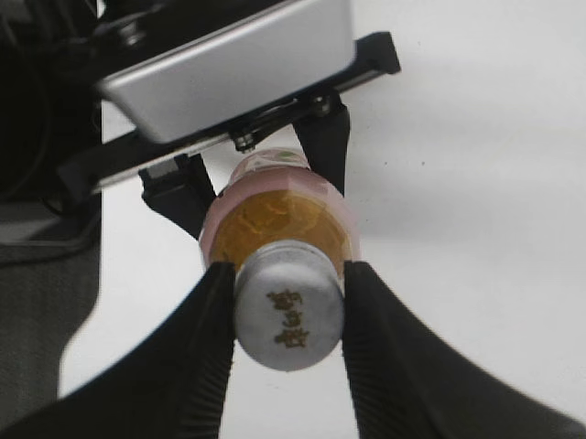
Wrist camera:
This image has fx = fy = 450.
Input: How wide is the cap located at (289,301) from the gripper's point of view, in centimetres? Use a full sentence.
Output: In reality, the cap located at (289,301) is 2.6 centimetres wide.
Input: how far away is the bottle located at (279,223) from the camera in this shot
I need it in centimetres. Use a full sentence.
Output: From the lens, the bottle located at (279,223) is about 14.0 centimetres away.
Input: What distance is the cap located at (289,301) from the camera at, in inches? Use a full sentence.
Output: Along the camera's viewing axis, the cap located at (289,301) is 4.2 inches out.
